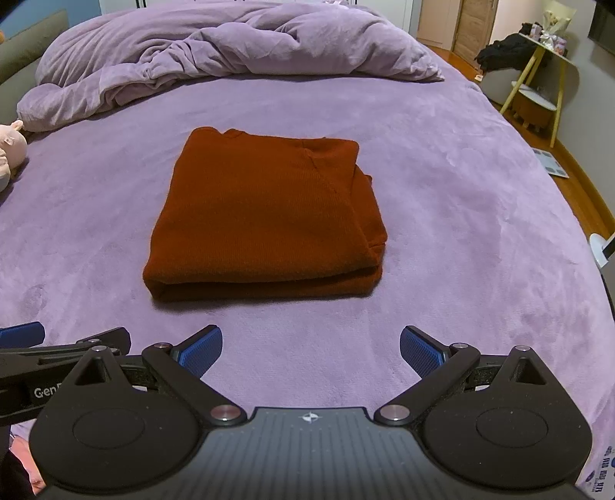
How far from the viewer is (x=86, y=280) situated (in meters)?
0.27

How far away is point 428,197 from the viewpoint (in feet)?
1.11

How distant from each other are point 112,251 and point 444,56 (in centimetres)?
381.4

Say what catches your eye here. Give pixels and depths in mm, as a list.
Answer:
- bed (462, 192): 341 mm
- folded rust garment (264, 219): 255 mm

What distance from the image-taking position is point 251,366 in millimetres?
224

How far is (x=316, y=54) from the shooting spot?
516 mm

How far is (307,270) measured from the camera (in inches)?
9.61

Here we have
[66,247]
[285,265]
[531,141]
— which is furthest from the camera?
[531,141]

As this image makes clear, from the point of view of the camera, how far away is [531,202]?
0.33m

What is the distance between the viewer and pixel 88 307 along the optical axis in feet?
0.83

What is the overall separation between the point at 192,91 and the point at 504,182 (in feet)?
2.29

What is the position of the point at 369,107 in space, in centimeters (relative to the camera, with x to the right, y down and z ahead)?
(11.2, -28.9, 47.5)

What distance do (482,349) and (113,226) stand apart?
0.46 meters

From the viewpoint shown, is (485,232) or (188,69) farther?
(188,69)

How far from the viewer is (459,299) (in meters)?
0.25

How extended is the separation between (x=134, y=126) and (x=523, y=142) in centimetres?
85.1

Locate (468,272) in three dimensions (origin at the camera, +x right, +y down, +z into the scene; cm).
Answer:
(16.6, 1.2, 26.6)

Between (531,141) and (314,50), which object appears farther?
(531,141)
